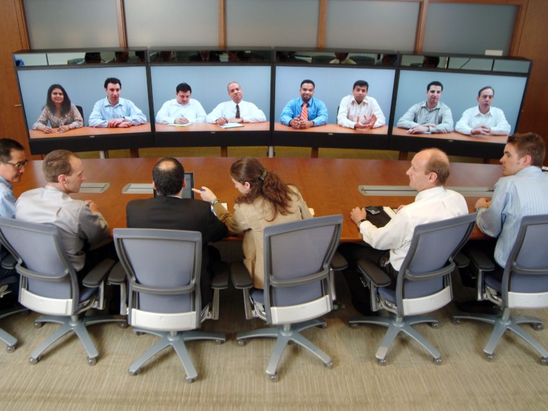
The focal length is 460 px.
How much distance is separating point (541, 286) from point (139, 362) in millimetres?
2510

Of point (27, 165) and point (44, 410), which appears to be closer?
point (44, 410)

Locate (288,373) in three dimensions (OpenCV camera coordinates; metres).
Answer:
(0.09, 1.03, 2.81)

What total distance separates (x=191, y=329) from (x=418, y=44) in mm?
4589

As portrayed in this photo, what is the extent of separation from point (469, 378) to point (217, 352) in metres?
1.58

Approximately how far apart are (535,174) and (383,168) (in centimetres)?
141

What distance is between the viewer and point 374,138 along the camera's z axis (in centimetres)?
533

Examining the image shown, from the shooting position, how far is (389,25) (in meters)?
5.63

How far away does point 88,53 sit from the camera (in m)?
4.78

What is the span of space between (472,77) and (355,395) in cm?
385

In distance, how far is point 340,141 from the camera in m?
5.32

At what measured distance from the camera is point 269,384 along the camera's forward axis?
2719mm

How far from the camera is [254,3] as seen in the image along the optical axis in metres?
5.48

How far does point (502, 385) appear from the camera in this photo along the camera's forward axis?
2.79 metres

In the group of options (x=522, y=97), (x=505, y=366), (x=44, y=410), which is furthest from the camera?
(x=522, y=97)

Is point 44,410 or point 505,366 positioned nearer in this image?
point 44,410

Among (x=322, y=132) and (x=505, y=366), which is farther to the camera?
(x=322, y=132)

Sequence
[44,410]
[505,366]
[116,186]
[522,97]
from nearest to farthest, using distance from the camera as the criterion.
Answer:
[44,410], [505,366], [116,186], [522,97]

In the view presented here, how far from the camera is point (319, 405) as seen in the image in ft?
8.52

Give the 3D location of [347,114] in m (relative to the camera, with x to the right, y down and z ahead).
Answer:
(0.84, -1.04, 5.26)

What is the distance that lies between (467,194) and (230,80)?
2796 millimetres

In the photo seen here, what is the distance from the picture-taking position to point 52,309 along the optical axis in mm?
2643

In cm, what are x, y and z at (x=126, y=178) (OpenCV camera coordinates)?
(-123, -22, 376)
